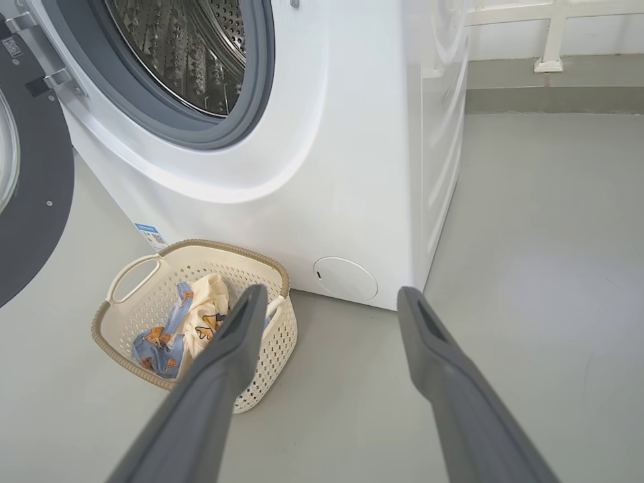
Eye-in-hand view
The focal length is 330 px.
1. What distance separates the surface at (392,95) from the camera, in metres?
0.276 metres
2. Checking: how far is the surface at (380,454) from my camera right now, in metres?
0.383 metres
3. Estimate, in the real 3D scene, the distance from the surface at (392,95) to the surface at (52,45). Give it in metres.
0.461 metres
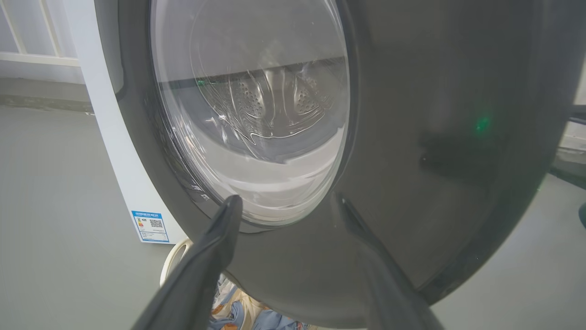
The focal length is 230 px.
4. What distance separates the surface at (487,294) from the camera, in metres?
0.597 metres
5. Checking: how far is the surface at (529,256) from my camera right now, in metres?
0.732 metres
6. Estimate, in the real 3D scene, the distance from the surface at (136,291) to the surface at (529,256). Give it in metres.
1.172 metres
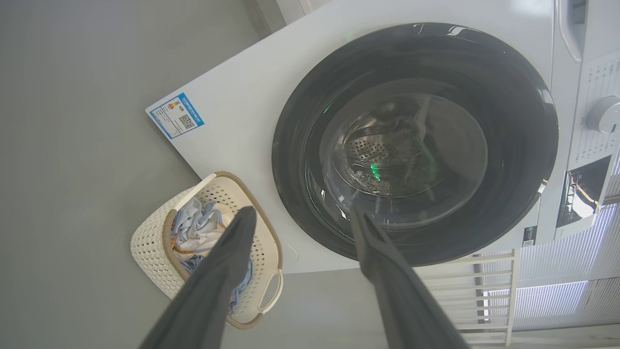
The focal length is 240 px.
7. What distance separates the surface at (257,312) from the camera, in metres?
0.480 metres
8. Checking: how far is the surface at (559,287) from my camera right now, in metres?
1.643 metres
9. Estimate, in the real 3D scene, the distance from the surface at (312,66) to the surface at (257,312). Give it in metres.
0.476 metres
